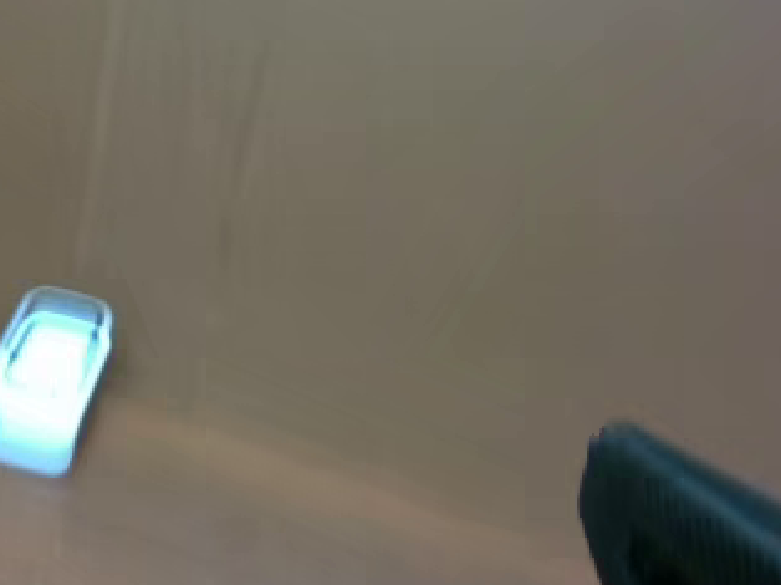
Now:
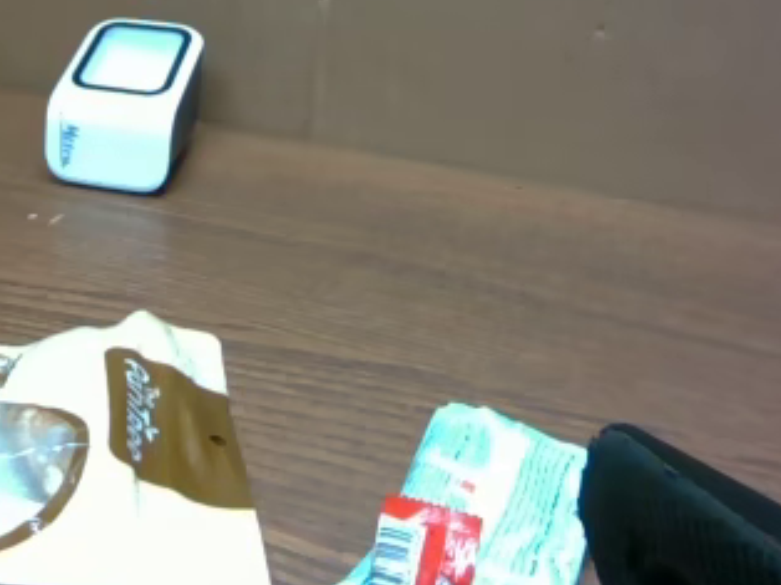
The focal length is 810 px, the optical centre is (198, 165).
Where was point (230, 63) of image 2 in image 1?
[134, 335]
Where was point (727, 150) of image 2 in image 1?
[499, 476]
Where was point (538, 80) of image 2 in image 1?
[367, 402]
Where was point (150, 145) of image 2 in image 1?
[59, 442]
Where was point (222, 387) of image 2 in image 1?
out of view
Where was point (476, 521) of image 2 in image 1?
out of view
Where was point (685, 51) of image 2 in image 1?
[472, 401]
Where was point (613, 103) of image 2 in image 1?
[420, 428]
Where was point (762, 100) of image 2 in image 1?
[523, 446]
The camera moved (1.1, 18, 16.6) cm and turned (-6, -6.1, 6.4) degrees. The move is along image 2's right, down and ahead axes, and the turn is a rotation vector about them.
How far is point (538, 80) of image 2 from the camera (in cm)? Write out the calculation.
Match in image 1: (367, 402)
Lens distortion: small
Corrected for the turn = (367, 402) rotated by (6, 6.1, -6.4) degrees = (475, 293)
Disparity in y = 293 − 80 = 213 px
Pixels from centre = 293 − 165 = 128 px
Depth = (focal length × move down − pixels from centre × move ahead) / disparity = (810 × 18 − 128 × 16.6) / 213 = (14580 − 2124.8) / 213 = 12455.2 / 213 = 58.5 cm
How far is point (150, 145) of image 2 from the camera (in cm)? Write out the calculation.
Match in image 1: (59, 442)
Lens distortion: small
Corrected for the turn = (59, 442) rotated by (6, 6.1, -6.4) degrees = (175, 356)
Disparity in y = 356 − 145 = 211 px
Pixels from centre = 356 − 165 = 191 px
Depth = (focal length × move down − pixels from centre × move ahead) / disparity = (810 × 18 − 191 × 16.6) / 211 = (14580 − 3170.6) / 211 = 11409.4 / 211 = 54.1 cm
